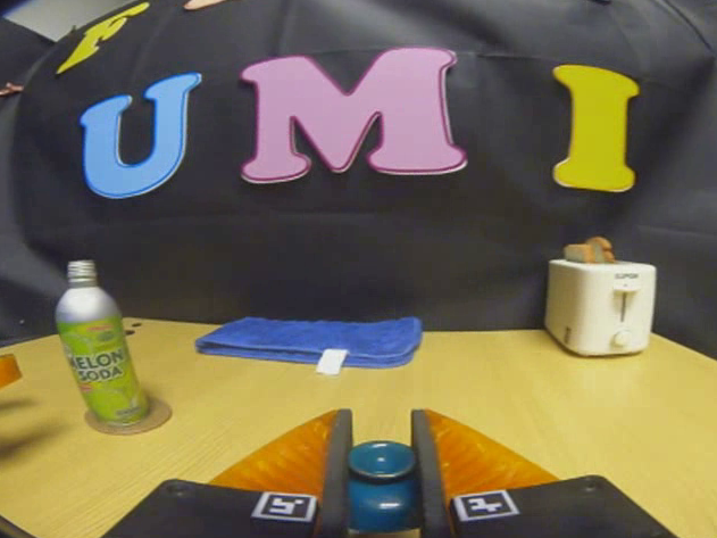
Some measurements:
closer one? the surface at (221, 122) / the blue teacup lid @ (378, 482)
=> the blue teacup lid @ (378, 482)
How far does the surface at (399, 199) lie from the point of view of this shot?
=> 55.7 centimeters
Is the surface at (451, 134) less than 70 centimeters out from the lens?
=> yes
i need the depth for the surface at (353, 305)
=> 62.4 centimeters
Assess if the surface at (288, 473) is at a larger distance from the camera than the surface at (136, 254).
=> no
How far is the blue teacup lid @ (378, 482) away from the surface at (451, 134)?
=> 55.3 centimeters
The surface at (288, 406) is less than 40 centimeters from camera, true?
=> yes
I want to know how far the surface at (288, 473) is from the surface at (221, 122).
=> 63.7 centimeters
